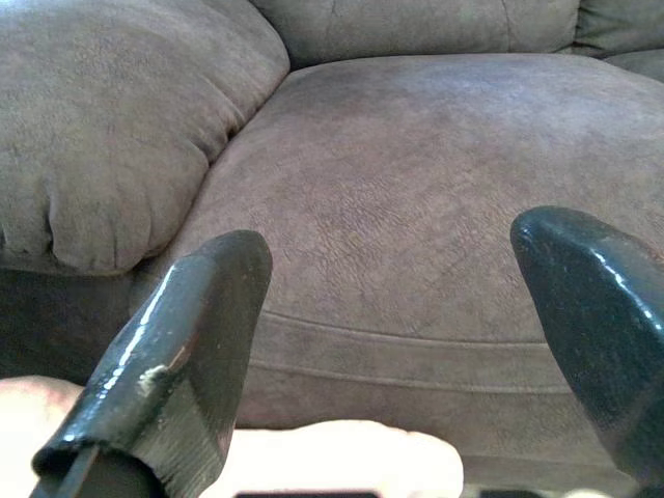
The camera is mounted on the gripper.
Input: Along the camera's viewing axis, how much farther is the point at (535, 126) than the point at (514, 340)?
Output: 83 mm
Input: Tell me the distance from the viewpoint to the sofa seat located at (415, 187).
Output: 314 mm
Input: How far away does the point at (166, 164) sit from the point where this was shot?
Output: 294 mm
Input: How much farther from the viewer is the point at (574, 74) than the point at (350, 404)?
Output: 160 mm
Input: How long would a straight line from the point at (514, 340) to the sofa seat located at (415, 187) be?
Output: 127 mm
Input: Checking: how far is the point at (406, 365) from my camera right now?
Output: 288 mm
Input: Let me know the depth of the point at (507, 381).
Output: 286 mm
